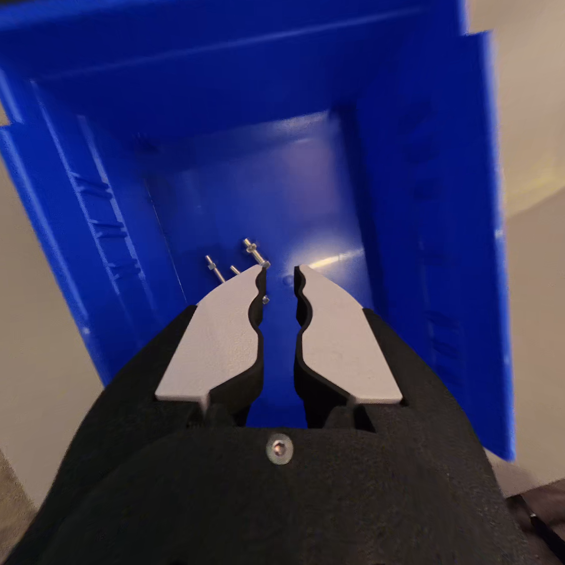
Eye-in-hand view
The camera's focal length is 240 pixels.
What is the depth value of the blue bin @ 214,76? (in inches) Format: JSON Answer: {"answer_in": 5.2}
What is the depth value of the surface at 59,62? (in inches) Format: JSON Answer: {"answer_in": 4.1}
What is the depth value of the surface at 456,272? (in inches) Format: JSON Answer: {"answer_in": 6.1}
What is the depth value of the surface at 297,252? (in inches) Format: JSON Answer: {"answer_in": 8.4}
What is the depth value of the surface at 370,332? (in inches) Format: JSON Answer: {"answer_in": 3.3}
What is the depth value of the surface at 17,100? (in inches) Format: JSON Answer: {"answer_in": 3.9}
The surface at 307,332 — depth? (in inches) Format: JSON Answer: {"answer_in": 3.3}
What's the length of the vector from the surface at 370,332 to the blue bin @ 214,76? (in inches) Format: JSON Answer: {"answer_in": 6.2}
